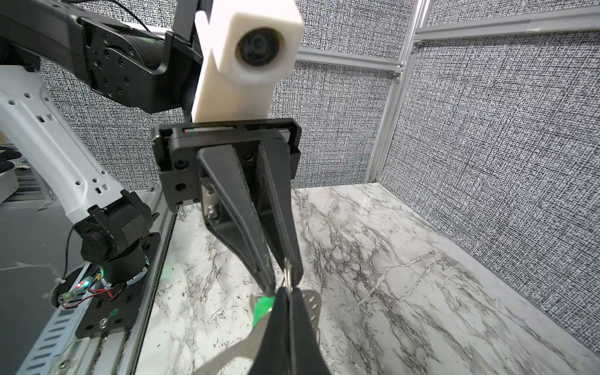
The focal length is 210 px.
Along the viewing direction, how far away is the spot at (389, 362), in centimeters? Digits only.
31.3
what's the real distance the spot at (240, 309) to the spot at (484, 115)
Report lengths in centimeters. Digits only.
69.0
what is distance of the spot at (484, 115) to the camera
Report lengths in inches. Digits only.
20.5
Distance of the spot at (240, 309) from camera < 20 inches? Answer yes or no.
yes
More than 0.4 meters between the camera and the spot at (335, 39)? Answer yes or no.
yes
